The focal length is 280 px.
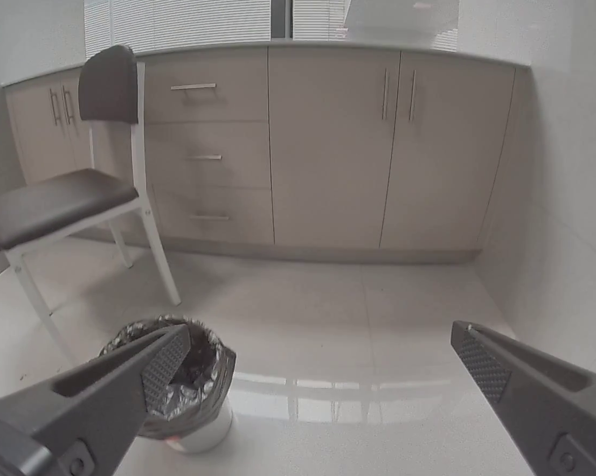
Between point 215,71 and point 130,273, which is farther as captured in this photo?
point 130,273

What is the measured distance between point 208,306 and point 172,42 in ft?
4.069

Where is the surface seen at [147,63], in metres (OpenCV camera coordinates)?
(-0.486, -0.527, 0.706)

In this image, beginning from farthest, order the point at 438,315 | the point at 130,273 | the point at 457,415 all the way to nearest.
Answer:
1. the point at 130,273
2. the point at 438,315
3. the point at 457,415

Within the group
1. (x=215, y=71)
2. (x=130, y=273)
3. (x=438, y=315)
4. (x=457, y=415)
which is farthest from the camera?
(x=130, y=273)

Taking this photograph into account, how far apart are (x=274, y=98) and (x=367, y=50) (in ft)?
0.992

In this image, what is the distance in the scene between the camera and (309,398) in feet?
2.164

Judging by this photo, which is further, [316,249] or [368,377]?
[316,249]

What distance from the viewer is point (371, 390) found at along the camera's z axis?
2.192 feet

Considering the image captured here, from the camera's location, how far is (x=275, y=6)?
912mm

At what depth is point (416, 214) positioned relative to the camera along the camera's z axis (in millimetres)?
899

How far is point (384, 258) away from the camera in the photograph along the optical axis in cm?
108.2

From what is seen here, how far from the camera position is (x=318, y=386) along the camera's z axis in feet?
2.243

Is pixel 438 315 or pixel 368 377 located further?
pixel 438 315

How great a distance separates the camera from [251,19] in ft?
3.367

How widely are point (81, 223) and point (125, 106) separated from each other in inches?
11.55

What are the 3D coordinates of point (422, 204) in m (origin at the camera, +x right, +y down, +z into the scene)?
(0.417, -0.104, 0.875)

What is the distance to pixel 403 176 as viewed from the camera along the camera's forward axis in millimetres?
830

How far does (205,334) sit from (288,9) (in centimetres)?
120.3

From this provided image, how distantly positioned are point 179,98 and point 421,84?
73.5cm

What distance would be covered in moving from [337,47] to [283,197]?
0.493m

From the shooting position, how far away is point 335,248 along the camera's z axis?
1019 millimetres

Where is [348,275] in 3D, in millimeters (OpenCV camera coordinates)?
(188, 145, 1048)
